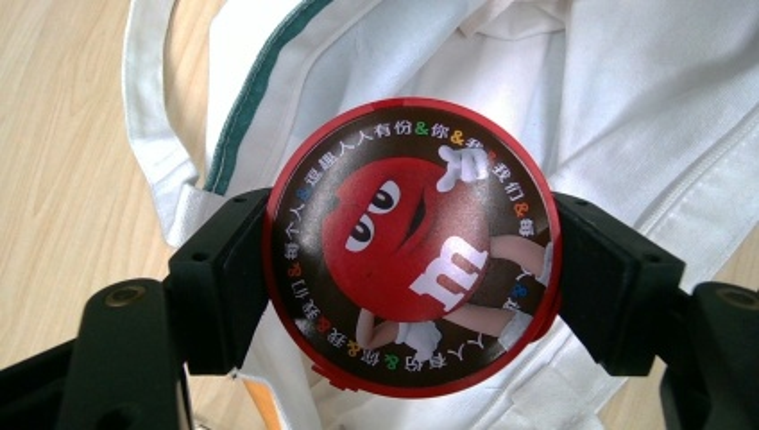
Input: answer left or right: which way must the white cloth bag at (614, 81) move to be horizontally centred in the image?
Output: left
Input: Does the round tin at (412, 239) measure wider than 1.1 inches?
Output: yes
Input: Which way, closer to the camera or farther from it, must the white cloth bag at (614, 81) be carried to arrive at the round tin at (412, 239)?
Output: closer
